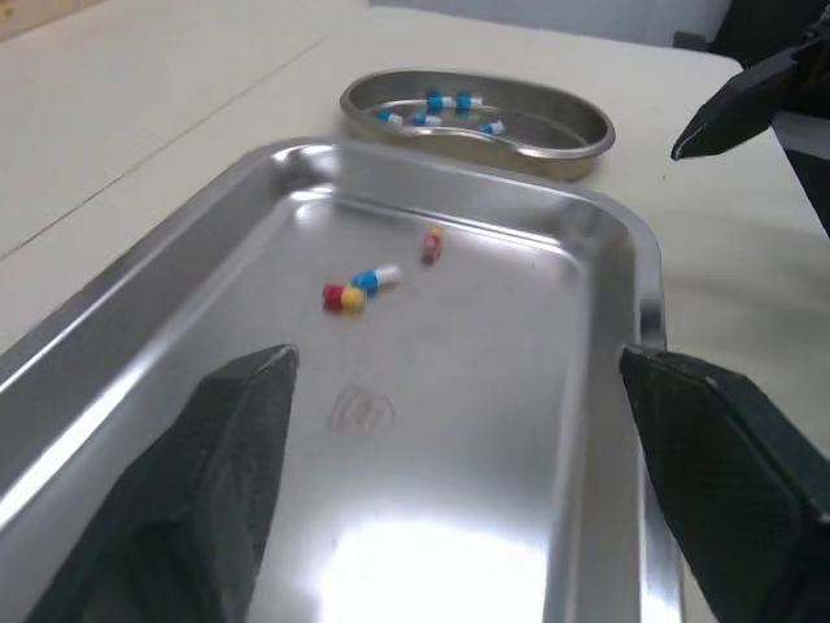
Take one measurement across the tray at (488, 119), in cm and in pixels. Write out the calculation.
Physical size ~ 17.6 cm
Endpoints: (345, 89), (611, 145)
Size in the image = sqrt((611 - 345)**2 + (145 - 89)**2) = 272 px
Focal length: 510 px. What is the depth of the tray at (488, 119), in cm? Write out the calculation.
Distance = focal length * physical size / size in the image = 510 * 17.6 / 272 = 33.0 cm
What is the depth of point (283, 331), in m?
0.211
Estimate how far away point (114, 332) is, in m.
0.189
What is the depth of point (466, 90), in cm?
38.5
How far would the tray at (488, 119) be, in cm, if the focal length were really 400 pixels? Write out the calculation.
Distance = focal length * physical size / size in the image = 400 * 17.6 / 272 = 25.9 cm
